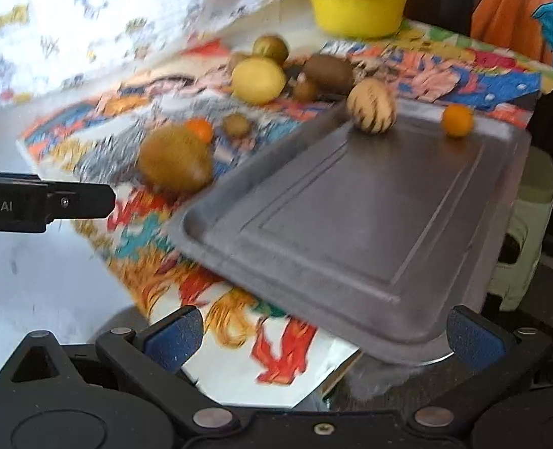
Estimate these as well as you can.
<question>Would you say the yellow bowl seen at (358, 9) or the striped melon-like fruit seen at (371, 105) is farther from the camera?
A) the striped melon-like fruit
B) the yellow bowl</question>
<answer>B</answer>
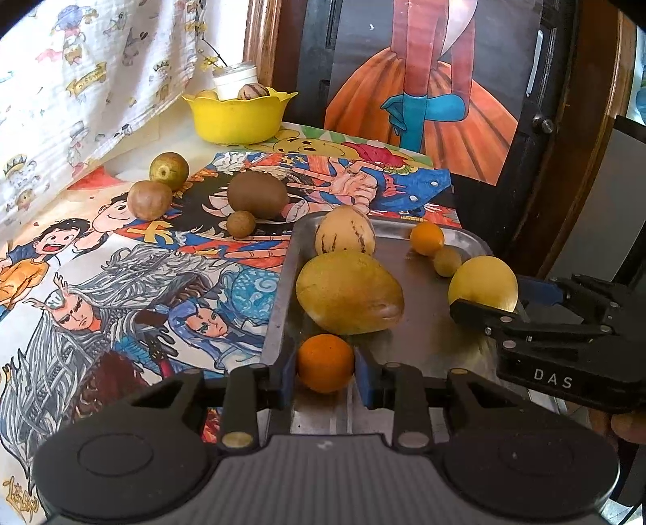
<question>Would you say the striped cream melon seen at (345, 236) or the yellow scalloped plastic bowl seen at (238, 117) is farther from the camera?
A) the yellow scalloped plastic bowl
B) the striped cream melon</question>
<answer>A</answer>
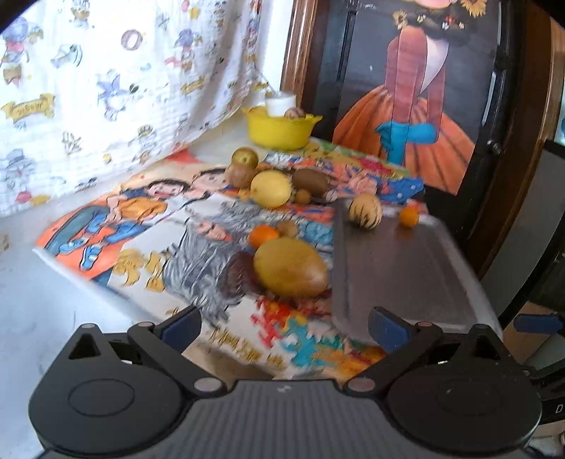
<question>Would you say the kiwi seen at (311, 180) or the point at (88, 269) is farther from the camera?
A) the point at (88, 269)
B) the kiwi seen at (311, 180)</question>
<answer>B</answer>
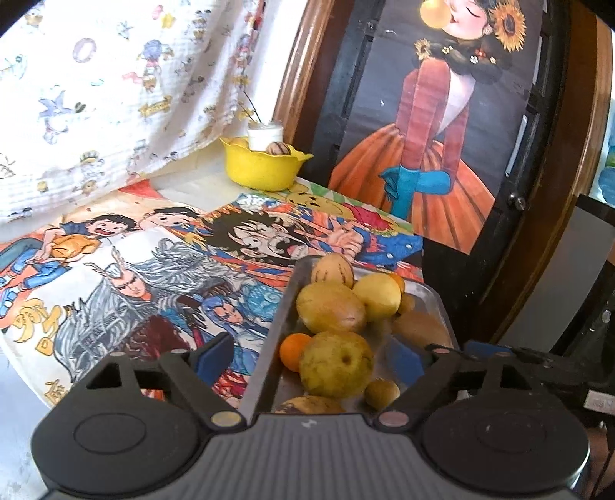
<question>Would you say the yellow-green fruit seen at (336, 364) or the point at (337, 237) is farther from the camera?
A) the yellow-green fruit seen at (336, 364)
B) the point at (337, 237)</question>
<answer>B</answer>
